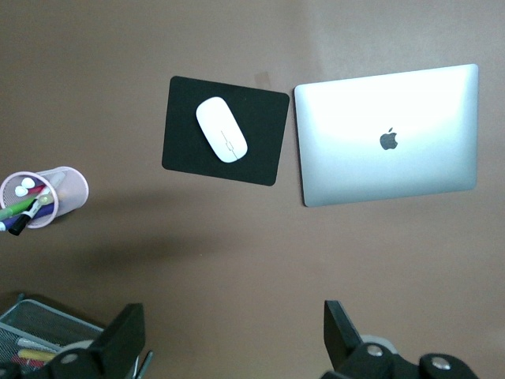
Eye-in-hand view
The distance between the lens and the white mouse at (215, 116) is 51.0 cm.
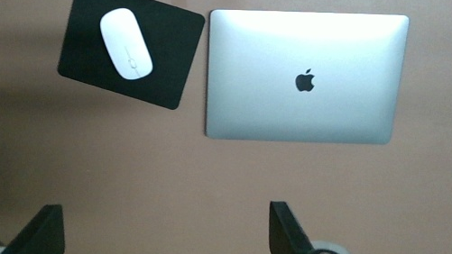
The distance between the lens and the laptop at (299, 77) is 55.2 cm.
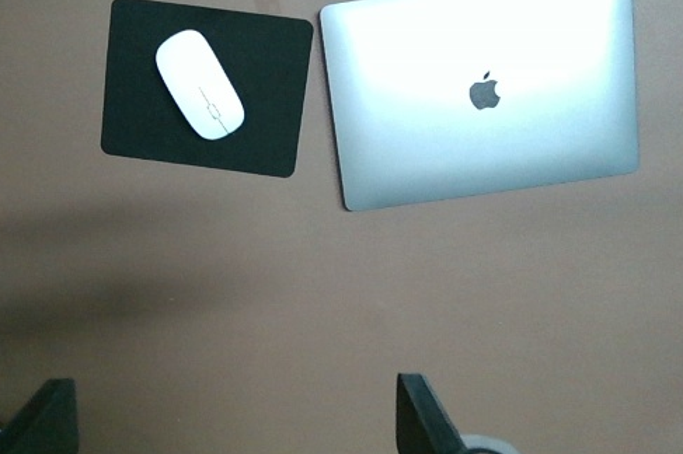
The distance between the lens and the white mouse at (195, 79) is 53.8 cm.
